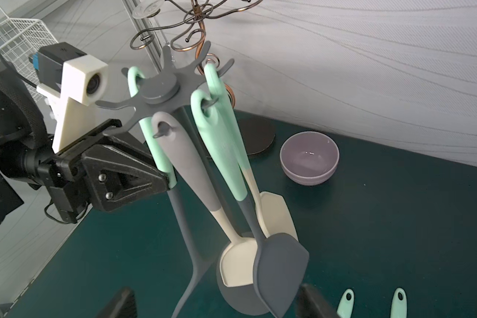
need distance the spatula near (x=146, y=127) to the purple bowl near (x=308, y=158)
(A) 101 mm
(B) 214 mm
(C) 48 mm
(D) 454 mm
(D) 454 mm

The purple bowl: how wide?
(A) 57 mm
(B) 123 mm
(B) 123 mm

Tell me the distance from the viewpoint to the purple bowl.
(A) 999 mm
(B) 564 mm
(B) 564 mm

